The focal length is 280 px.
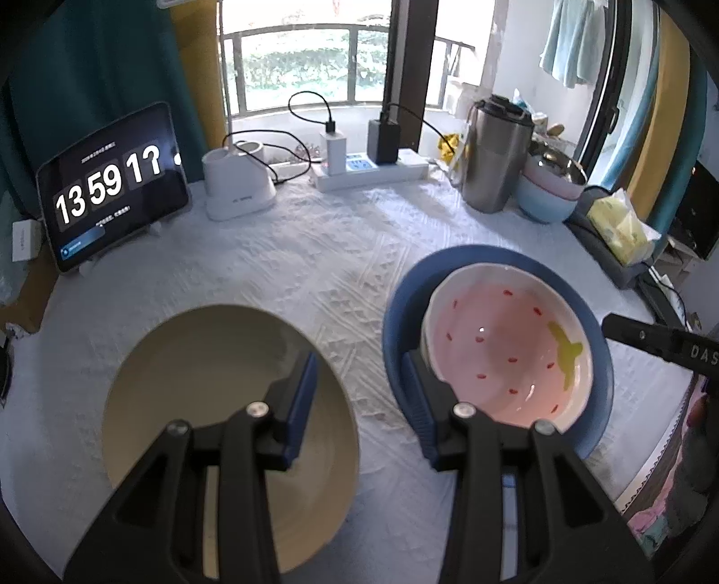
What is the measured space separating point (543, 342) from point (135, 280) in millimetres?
414

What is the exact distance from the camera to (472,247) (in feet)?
0.626

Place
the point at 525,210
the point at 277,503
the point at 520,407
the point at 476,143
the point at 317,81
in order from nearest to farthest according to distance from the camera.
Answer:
the point at 277,503 < the point at 520,407 < the point at 476,143 < the point at 525,210 < the point at 317,81

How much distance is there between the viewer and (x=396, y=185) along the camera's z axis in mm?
396

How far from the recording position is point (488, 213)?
0.369m

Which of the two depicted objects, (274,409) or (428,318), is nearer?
(274,409)

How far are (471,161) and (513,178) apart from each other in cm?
6.8

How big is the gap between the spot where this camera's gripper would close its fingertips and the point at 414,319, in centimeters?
5.4

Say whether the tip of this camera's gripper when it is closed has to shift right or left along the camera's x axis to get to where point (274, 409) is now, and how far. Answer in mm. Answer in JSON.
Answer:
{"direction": "left", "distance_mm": 26}

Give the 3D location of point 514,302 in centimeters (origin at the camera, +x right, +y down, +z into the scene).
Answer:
(11.7, 1.0, 18.1)

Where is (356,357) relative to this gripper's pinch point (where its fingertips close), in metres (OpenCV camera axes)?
(0.000, 0.021, 0.089)

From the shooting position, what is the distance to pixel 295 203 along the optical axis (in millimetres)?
356

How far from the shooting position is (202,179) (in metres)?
0.378

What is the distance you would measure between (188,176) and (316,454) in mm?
435

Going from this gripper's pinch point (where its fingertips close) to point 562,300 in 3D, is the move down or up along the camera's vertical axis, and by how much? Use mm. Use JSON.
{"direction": "up", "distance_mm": 27}

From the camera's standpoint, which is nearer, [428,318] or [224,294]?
[428,318]

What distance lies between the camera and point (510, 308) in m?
0.183

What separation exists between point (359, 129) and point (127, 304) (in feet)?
5.731

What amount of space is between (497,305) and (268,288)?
0.206 metres

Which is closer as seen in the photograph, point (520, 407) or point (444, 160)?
point (520, 407)

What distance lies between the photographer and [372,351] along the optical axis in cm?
22.3

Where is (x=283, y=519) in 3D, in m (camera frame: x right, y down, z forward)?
(-0.048, 0.149, 0.127)

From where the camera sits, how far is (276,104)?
1527mm

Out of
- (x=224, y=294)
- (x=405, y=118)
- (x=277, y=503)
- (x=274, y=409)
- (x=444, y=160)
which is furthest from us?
(x=405, y=118)

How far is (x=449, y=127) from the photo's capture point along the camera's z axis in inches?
67.60

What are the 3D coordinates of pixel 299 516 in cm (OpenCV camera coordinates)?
(-3.6, 14.2, 12.6)

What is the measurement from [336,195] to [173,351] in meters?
0.287
